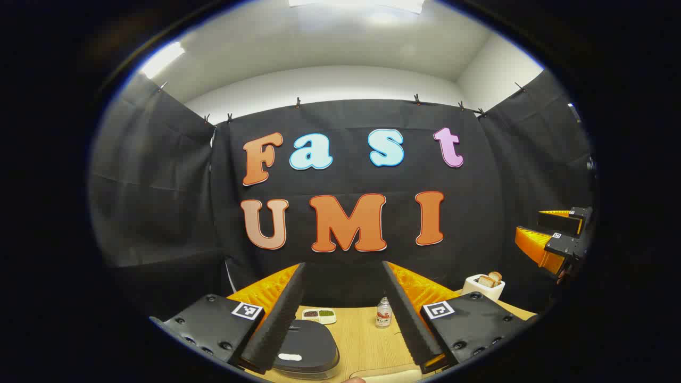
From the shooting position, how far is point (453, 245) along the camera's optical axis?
2.068 ft

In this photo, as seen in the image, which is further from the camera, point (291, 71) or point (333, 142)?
point (291, 71)

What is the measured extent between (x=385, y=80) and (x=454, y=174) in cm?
117.6

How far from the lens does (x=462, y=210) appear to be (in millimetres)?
655

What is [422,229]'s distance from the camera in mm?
711

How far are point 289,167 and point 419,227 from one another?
75.5 centimetres

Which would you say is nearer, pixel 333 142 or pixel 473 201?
pixel 473 201

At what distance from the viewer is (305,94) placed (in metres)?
1.19

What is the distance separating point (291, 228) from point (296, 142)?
0.55 meters

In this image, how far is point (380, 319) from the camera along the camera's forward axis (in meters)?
0.47

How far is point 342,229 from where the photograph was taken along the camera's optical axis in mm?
800

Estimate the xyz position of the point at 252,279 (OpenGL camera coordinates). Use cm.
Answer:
(-59.4, -65.6, -89.1)

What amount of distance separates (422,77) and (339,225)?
70.26 inches

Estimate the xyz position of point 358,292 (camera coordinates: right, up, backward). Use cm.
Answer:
(9.0, -59.4, -74.5)

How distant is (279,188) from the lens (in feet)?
2.92

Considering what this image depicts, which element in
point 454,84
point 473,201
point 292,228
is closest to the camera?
point 473,201

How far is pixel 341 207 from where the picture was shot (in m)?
0.81

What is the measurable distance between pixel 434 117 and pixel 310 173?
2.756 feet

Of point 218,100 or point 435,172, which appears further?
point 218,100

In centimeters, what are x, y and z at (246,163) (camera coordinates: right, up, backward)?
(-59.9, 20.9, -93.4)

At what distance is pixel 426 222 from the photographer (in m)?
0.71

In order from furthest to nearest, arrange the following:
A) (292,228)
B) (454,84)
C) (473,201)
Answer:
(454,84) → (292,228) → (473,201)

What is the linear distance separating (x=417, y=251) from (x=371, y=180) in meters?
0.45
